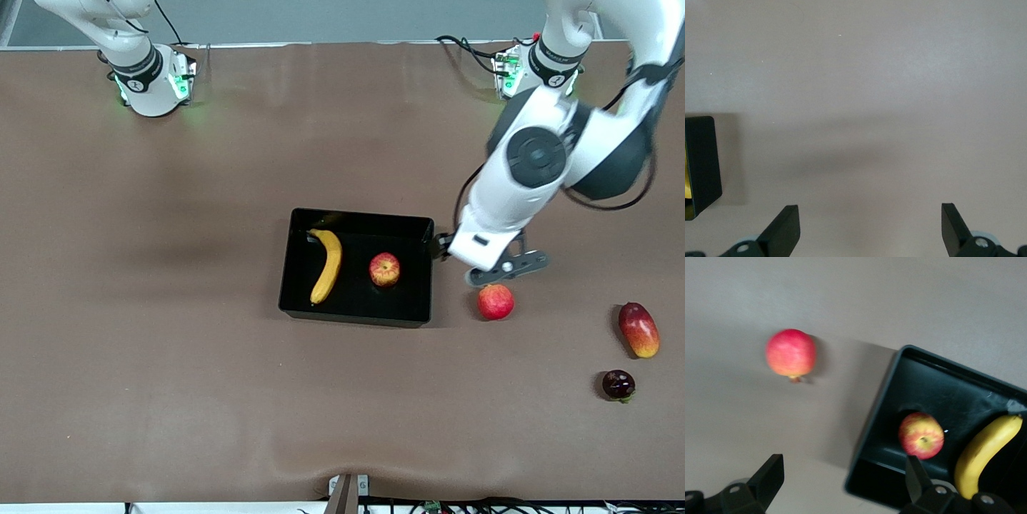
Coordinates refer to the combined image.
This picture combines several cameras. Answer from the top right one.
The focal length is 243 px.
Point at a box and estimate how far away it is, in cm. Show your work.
Position in the image: (701, 160)
Opposite edges: (703, 116), (703, 210)
Size in pixels = 210 - 116 = 94 px
True size ≈ 23.2 cm
Depth = focal length · true size / size in pixels = 243 · 23.2 / 94 = 60.0 cm
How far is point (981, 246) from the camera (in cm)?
10.2
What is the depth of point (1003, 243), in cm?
64.5
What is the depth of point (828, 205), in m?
0.651
